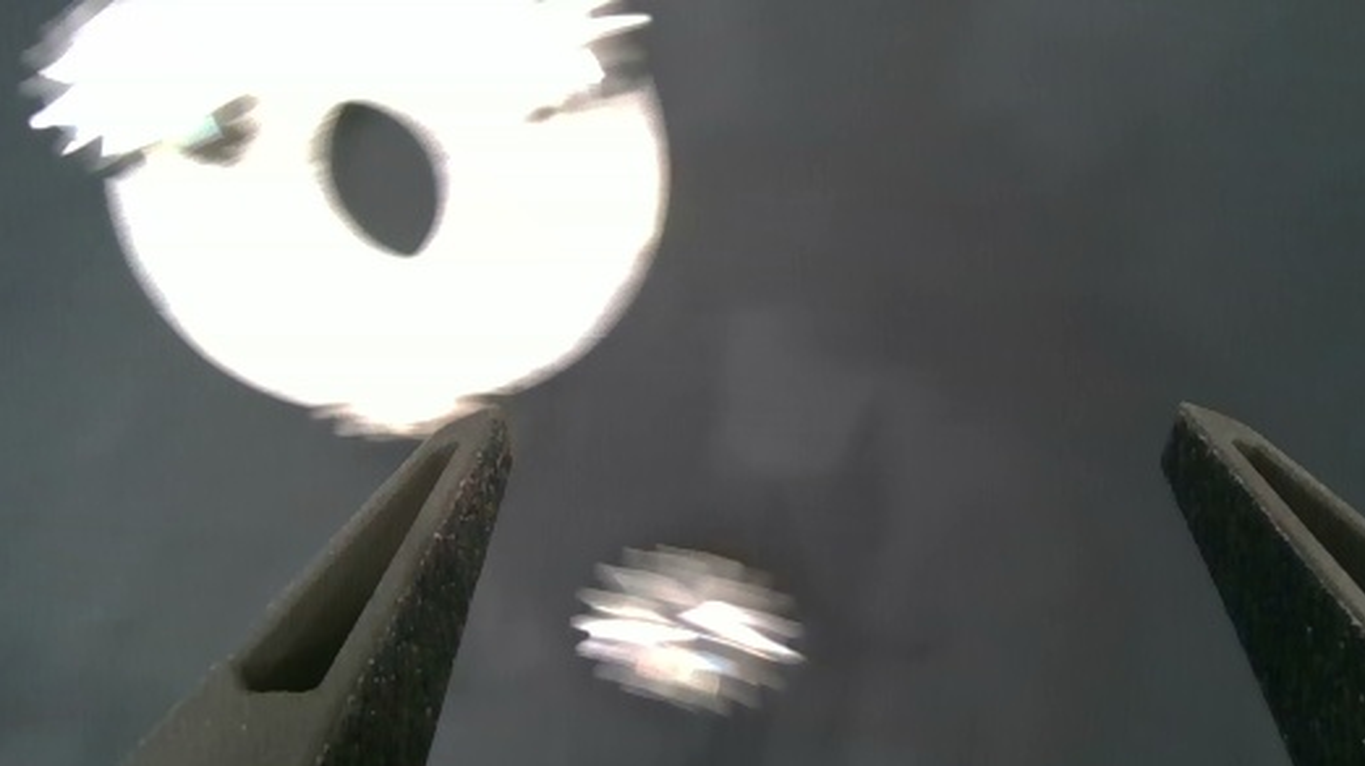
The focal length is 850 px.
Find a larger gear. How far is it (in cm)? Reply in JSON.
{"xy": [539, 249], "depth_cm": 24.6}
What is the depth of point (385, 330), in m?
0.247
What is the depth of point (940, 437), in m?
0.275
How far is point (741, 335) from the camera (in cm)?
26.1
